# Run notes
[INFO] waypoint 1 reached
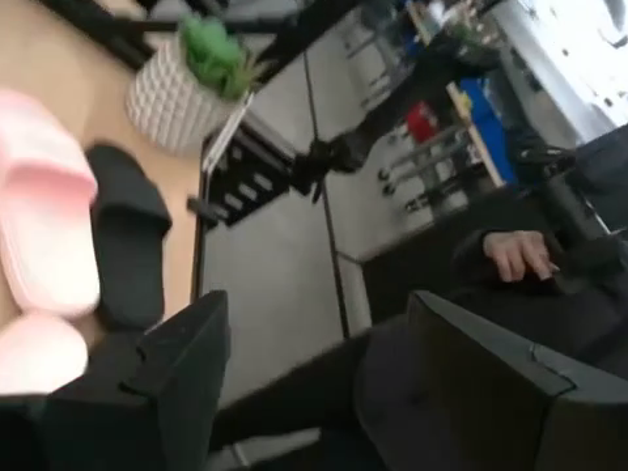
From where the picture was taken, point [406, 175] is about 308.6 cm away.
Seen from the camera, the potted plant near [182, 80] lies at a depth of 53.9 cm.
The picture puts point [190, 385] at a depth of 7.3 cm.
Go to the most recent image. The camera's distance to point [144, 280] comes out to 44.2 cm.
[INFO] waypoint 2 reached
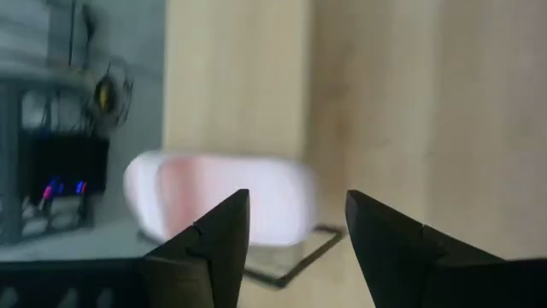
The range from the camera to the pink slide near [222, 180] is 26.7 cm.
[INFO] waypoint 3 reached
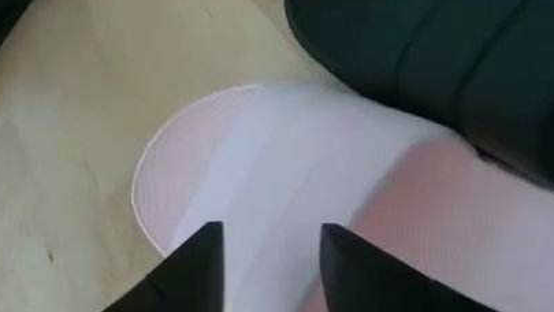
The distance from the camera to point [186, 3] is 25.8 cm.
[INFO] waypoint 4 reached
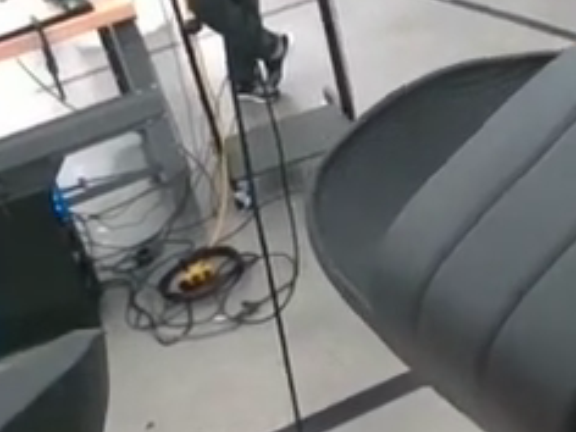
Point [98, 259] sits 258.6 cm from the camera.
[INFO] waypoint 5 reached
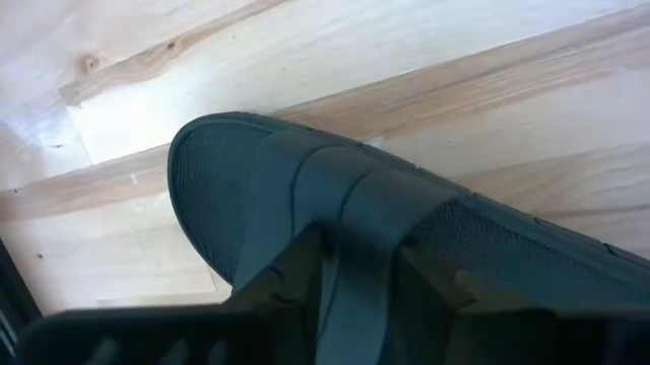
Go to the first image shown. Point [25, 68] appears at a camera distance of 46.1 cm.
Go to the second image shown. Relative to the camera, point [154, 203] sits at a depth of 27.0 cm.
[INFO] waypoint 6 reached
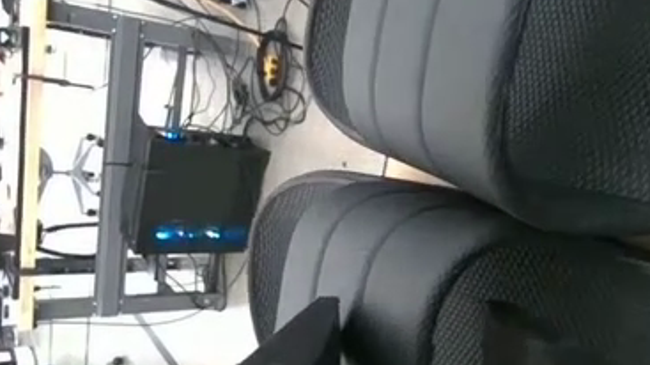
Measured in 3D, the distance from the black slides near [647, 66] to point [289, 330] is 7.3 cm.
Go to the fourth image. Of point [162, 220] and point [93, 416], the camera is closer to point [93, 416].
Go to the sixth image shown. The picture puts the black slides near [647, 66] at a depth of 9.2 cm.
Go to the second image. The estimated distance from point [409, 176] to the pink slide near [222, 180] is 23.2 cm.
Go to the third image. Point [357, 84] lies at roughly 16.6 cm from the camera.
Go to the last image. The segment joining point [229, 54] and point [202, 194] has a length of 65.3 cm.
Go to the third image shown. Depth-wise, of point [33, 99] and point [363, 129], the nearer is point [363, 129].
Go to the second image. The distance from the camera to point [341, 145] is 38.6 cm.
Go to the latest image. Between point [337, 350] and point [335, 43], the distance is 10.2 cm.
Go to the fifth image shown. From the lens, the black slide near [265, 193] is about 13.5 cm away.
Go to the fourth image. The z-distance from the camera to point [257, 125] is 316.7 cm.
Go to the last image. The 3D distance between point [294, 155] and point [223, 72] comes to 63.2 cm.
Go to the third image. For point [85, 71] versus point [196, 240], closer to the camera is point [196, 240].
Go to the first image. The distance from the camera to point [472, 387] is 8.0 cm.
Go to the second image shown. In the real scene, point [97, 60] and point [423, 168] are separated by 260.8 cm, point to point.
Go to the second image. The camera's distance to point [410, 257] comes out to 6.5 cm.
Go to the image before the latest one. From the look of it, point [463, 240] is 13.2 cm from the camera.
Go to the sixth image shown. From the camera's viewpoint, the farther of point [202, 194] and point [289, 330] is point [202, 194].
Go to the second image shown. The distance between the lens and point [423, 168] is 33.7 cm.
